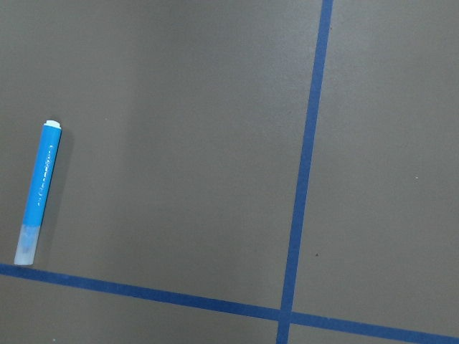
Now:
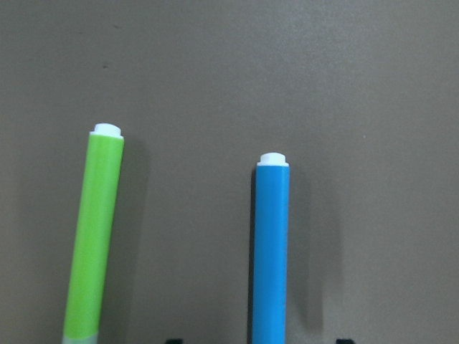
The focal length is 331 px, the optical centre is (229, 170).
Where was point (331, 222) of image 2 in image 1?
[84, 161]
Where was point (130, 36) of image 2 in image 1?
[6, 59]
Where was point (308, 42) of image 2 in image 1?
[91, 70]
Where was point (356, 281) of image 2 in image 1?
[91, 193]
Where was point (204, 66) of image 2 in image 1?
[38, 76]
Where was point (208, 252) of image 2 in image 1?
[20, 167]
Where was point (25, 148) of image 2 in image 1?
out of view
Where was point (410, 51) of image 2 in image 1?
[142, 80]
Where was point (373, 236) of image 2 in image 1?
[104, 171]
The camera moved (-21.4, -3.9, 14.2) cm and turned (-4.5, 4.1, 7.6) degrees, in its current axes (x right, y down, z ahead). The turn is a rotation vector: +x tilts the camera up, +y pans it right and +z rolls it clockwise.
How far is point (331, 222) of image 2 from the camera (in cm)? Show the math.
Match in image 1: (84, 161)
Lens distortion: small
With the camera's turn undone = (84, 161) rotated by (4.5, -4.1, -7.6) degrees = (53, 156)
Parallax in x = 53 - 331 = -278 px
Pixels from centre = 53 - 229 = -176 px
Depth = (focal length * move right - pixels from centre * move ahead) / parallax = (331 * (-21.4) - (-176) * 14.2) / (-278) = (-7083.4 - (-2499.2)) / (-278) = -4584.2 / (-278) = 16.5 cm
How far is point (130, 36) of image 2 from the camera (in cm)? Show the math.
Match in image 1: (6, 59)
Lens distortion: small
With the camera's turn undone = (6, 59) rotated by (4.5, -4.1, -7.6) degrees = (-53, 57)
Parallax in x = -53 - 130 = -183 px
Pixels from centre = -53 - 229 = -282 px
Depth = (focal length * move right - pixels from centre * move ahead) / parallax = (331 * (-21.4) - (-282) * 14.2) / (-183) = (-7083.4 - (-4004.4)) / (-183) = -3079 / (-183) = 16.8 cm
